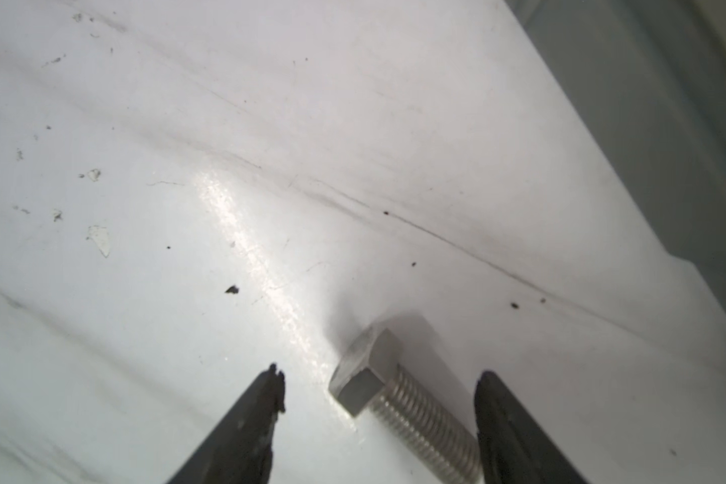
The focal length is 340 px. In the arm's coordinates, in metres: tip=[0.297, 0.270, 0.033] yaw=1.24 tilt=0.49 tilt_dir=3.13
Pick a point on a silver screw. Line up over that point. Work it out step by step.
Silver screw: at (405, 409)
Where the gripper would land: (370, 390)
Error right in the picture ≈ 0.010 m
Error up in the picture ≈ -0.006 m
Picture right, in the arm's axes = (cos(yaw), sin(yaw)) = (cos(1.24), sin(1.24)) = (0.325, 0.946)
Picture up, in the arm's axes = (-sin(yaw), cos(yaw)) = (-0.946, 0.325)
Move = error right × picture right + error up × picture up = 0.010 × (0.325, 0.946) + (-0.006) × (-0.946, 0.325) = (0.009, 0.008) m
New position = tip + move = (0.297, 0.270) + (0.009, 0.008) = (0.306, 0.278) m
Distance to move = √(0.009² + 0.008²) = 0.012 m
Lined up to begin with (within 0.02 m)? 0.012 < 0.02, so yes
